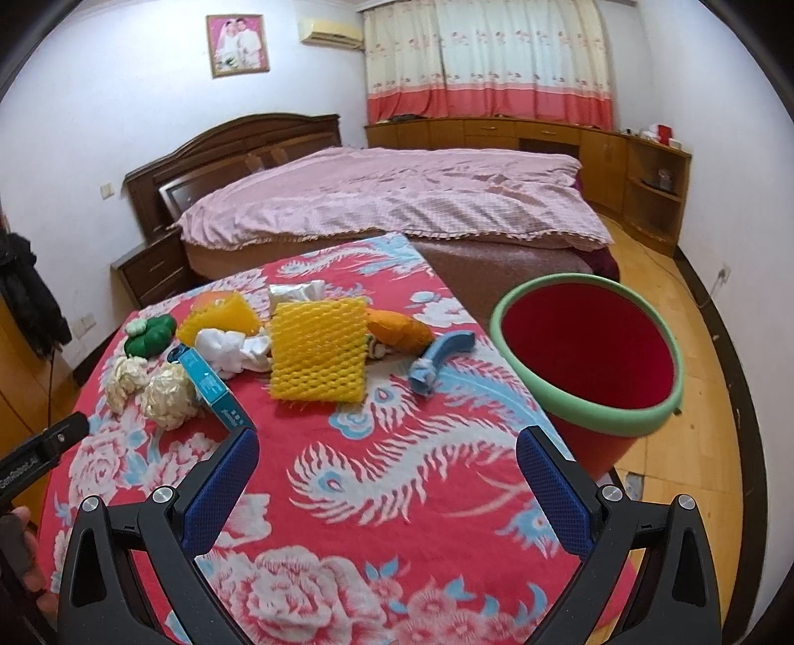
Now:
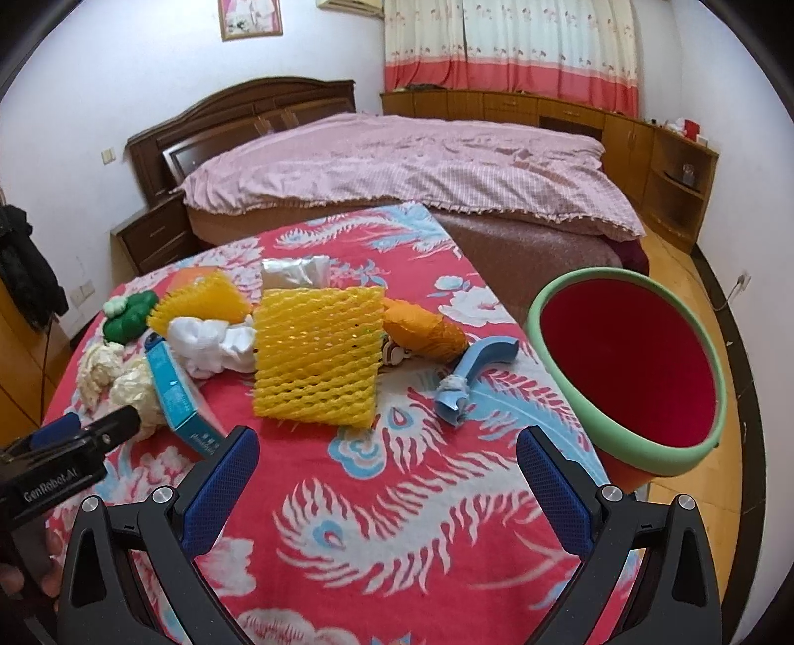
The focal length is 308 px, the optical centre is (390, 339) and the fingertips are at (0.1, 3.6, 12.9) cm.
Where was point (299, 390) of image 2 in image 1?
[306, 377]
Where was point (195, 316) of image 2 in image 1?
[218, 329]
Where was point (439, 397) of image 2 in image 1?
[411, 373]
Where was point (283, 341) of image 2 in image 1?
[293, 341]
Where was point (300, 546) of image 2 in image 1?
[308, 493]
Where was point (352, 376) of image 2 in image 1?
[346, 364]
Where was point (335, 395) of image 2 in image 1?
[333, 378]
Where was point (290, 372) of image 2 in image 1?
[298, 364]
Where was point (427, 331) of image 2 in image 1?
[400, 327]
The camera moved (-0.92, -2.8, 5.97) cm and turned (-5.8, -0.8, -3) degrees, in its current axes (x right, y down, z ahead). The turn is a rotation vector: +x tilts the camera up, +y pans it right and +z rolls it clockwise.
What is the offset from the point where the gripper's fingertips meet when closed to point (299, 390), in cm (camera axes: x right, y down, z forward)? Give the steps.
Same point in image 1: (306, 377)
Lens distortion: small
With the camera's turn undone = (306, 377) rotated by (5.8, 0.8, 3) degrees = (310, 341)
Parallax in y = 341 - 390 = -49 px
Pixels from centre = 341 - 339 = 2 px
Depth = (focal length * move down - pixels from centre * move ahead) / parallax = (308 * (-2.8) - 2 * 5.97) / (-49) = (-862.4 - 11.94) / (-49) = -874.34 / (-49) = 17.8 cm
Right of the camera ~ -5.4 cm
Down from the camera ~ 3.1 cm
Offset = (right, down, depth) - fingertips = (-5.4, 3.1, 17.8) - (0.1, 3.6, 12.9) = (-5.5, -0.5, 4.9) cm
Would closing now pinch that exact spot? no
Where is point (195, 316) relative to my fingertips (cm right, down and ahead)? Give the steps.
Same point in image 1: (218, 329)
Lens distortion: too large to triangulate
Estimated depth ~ 20.9 cm
Right of the camera ~ -15.5 cm
Down from the camera ~ -1.8 cm
Offset = (right, down, depth) - fingertips = (-15.5, -1.8, 20.9) - (0.1, 3.6, 12.9) = (-15.6, -5.4, 8.0) cm
Would closing now pinch that exact spot? no
